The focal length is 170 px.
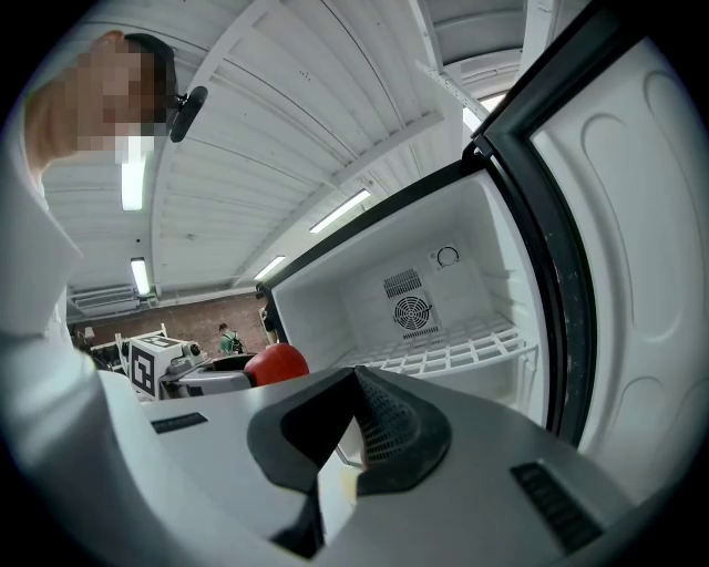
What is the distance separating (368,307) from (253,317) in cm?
469.3

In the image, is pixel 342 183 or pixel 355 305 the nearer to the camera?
pixel 355 305

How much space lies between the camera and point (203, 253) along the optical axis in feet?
7.71

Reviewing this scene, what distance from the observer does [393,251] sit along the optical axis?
0.35 meters

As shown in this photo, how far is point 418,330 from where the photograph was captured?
1.220 ft

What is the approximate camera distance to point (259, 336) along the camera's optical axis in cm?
405.0

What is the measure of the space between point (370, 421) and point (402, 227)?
0.691 feet

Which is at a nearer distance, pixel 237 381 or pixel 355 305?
pixel 237 381

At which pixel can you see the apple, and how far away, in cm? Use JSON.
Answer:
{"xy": [276, 363], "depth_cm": 15.8}

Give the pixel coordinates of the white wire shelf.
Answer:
(454,350)

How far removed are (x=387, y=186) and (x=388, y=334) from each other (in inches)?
121.28

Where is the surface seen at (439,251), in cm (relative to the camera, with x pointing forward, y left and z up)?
(33.7, -18.2, 7.1)

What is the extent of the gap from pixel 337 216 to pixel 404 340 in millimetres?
2479

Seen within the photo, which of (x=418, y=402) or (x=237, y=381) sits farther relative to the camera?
(x=237, y=381)

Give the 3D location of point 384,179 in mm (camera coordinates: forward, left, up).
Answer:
(2558, -512, 1785)

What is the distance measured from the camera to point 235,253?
289.0 centimetres

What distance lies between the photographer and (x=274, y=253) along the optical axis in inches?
127.50

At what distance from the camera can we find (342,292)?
45.8 cm

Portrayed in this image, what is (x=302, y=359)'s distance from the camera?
0.598ft
